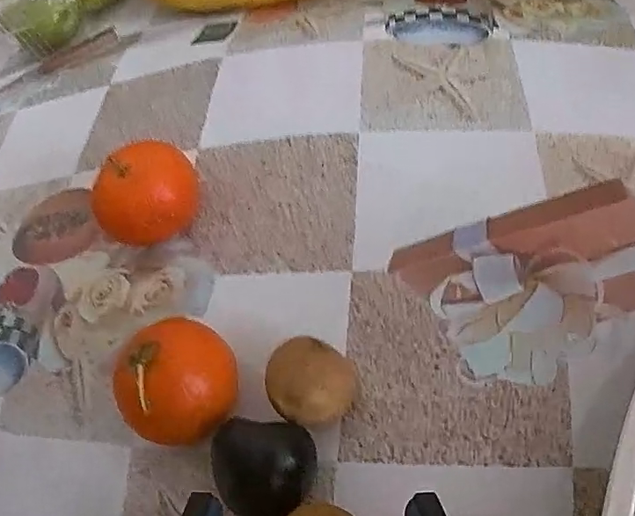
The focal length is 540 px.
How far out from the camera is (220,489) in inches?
5.02

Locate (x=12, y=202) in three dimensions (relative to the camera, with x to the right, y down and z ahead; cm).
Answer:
(-14.7, -3.4, 23.5)

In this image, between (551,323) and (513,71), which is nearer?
(551,323)

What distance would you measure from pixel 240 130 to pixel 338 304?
0.092 m

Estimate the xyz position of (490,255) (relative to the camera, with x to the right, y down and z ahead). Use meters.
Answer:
(0.054, -0.002, 0.164)

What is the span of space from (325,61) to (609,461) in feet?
0.626

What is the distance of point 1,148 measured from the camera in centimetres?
26.2

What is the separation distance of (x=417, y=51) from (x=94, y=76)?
0.565 ft

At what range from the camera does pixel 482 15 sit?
0.760 ft

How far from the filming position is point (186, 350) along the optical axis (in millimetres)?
136

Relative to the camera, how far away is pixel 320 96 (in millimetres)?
217

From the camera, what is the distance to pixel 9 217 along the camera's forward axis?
9.05 inches

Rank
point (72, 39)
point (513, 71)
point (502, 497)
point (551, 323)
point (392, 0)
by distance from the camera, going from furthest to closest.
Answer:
point (72, 39), point (392, 0), point (513, 71), point (551, 323), point (502, 497)

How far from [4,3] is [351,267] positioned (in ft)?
0.938

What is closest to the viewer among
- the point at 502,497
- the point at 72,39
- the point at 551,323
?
the point at 502,497

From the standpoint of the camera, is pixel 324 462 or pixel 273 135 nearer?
pixel 324 462

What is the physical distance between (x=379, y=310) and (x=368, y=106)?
3.52 inches

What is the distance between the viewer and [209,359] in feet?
0.454

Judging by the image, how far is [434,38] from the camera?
22.5cm

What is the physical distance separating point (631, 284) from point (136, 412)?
0.494 feet

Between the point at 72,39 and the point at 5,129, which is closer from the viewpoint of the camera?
the point at 5,129

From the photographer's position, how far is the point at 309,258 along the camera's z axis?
178 millimetres

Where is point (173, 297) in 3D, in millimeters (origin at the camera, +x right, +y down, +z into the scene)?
(-49, 13, 180)
